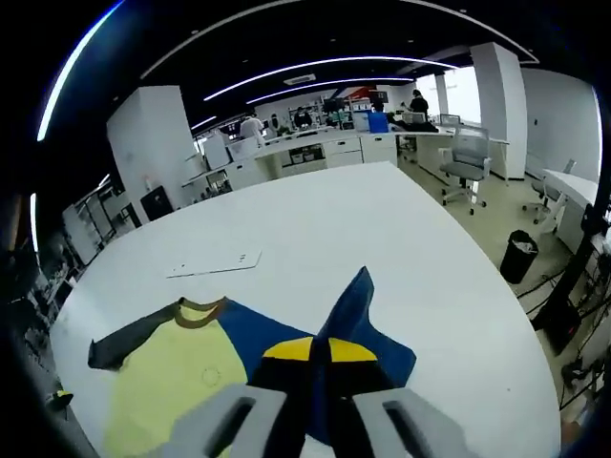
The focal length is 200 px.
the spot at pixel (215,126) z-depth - 4.439 metres
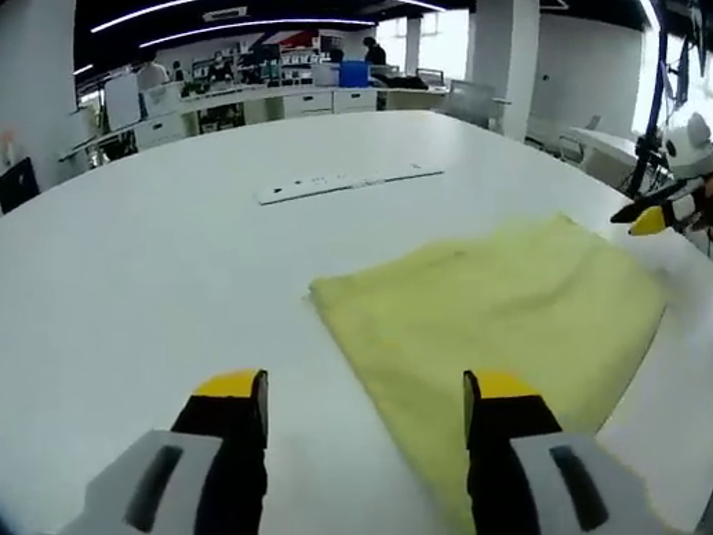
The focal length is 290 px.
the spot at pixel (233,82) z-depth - 4.396 metres
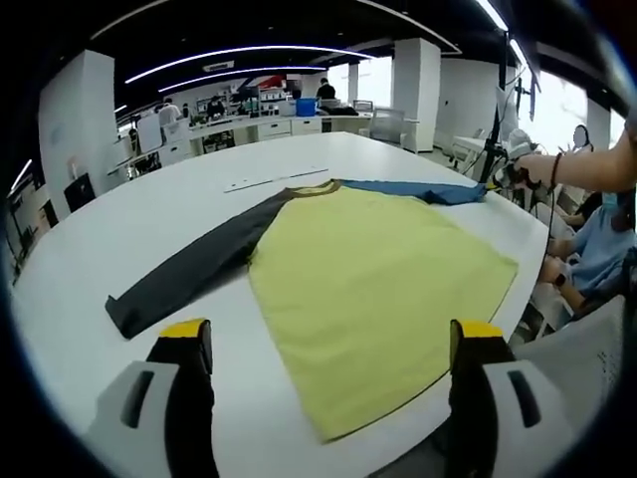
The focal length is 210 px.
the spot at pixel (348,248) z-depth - 0.296 metres
